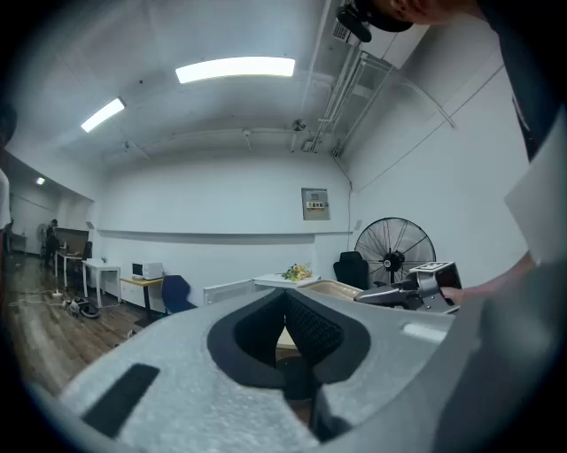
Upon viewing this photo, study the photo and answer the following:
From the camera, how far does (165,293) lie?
4.785ft

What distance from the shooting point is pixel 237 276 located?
190.2 cm

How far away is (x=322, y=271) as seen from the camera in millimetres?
1973

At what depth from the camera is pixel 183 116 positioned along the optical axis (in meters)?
1.484

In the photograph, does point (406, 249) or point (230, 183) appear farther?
point (230, 183)

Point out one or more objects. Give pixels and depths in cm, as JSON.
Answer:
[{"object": "container", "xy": [341, 290], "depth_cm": 25.7}]

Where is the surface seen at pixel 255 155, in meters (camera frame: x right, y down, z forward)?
(-0.487, -1.251, 2.221)

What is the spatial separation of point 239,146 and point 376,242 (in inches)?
103.24

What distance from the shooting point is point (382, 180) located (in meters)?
1.521

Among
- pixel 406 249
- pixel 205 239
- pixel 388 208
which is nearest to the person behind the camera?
pixel 406 249

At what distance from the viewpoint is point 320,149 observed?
231.3 cm

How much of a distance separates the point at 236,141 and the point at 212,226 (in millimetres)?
1569

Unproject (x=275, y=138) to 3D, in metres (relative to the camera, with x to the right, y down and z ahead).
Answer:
(-0.119, -1.521, 2.112)

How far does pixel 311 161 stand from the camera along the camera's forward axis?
2307mm

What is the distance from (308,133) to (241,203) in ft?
5.224

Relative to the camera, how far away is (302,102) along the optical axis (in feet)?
4.878

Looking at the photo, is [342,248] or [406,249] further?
[342,248]

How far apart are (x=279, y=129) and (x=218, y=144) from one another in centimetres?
117.8
